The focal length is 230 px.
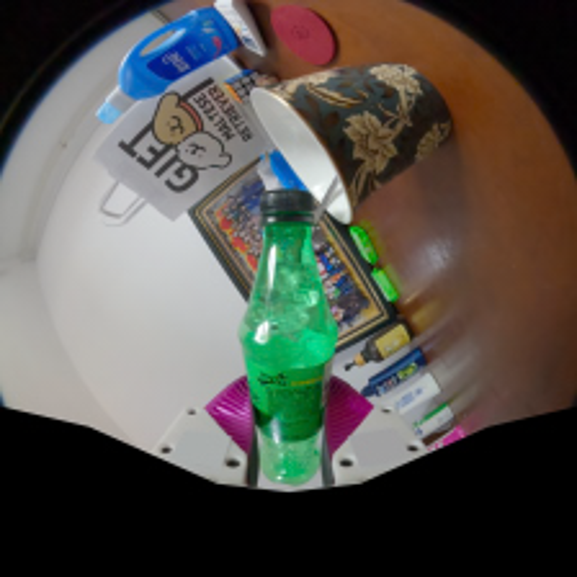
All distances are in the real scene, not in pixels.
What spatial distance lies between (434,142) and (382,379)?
0.596 m

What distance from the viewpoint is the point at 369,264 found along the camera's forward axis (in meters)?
0.561

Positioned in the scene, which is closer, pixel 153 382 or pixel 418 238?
pixel 418 238

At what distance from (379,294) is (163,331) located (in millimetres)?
779

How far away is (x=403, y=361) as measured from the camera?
543mm

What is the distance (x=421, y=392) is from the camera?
0.510m

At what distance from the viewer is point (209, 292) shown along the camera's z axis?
726 millimetres

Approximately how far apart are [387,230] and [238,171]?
45.2 cm

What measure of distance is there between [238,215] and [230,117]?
0.303 m

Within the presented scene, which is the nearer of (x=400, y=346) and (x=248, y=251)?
(x=400, y=346)

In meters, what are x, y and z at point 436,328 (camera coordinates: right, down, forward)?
(0.257, 0.071, 0.326)

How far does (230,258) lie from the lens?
65.0cm

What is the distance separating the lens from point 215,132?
1.206 feet

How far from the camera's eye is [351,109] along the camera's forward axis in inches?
2.57

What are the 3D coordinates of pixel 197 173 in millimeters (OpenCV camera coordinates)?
(-209, -260, 436)

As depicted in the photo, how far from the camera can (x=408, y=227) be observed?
0.237 meters

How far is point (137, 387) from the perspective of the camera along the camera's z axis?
86.4 centimetres

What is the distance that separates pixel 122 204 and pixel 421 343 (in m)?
1.152

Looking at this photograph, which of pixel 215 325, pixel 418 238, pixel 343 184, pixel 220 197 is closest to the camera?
pixel 343 184

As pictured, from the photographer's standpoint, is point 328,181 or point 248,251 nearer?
point 328,181

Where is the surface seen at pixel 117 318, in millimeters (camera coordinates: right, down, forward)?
(-779, 138, 791)

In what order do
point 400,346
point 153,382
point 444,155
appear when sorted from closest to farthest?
point 444,155 → point 400,346 → point 153,382

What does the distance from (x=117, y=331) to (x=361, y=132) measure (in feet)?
3.738
